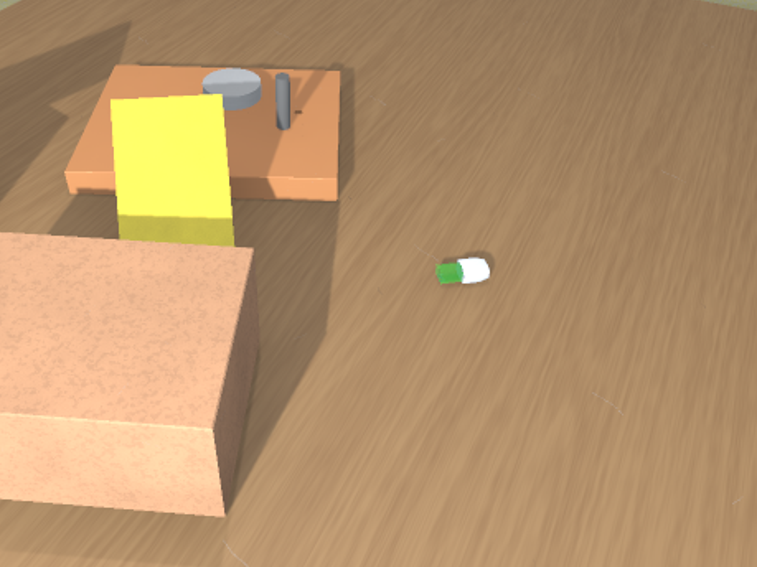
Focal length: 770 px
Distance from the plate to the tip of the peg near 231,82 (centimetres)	1.2
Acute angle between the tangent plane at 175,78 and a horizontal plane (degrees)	0
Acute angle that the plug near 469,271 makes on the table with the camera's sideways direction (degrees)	14
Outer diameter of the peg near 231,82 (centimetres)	4.8
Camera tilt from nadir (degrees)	48
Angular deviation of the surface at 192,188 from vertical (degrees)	51
